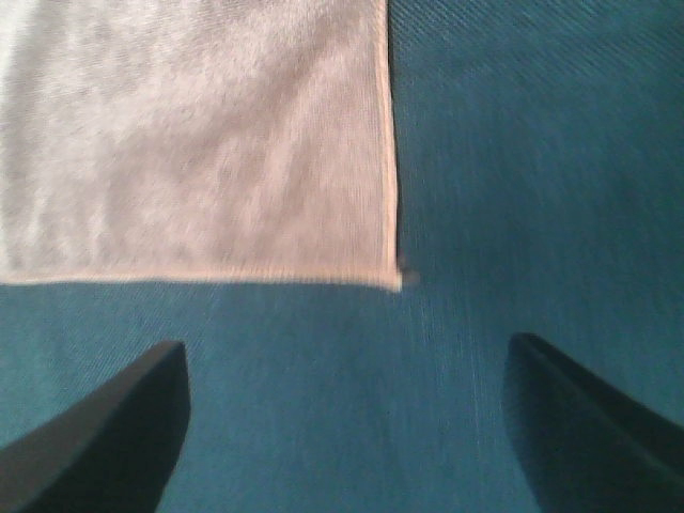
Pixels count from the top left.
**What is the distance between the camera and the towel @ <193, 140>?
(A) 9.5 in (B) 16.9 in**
(A)

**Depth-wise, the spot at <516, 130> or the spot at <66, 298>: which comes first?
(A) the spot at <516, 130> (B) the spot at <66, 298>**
(A)

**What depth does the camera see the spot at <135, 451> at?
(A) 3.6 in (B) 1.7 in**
(A)

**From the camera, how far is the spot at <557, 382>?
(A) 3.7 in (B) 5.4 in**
(A)

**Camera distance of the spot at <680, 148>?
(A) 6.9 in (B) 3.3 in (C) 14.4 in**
(A)

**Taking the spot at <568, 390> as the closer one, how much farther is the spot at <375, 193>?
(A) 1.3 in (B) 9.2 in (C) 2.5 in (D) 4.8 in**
(D)

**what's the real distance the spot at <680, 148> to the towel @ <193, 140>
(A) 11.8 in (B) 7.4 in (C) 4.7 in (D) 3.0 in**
(B)

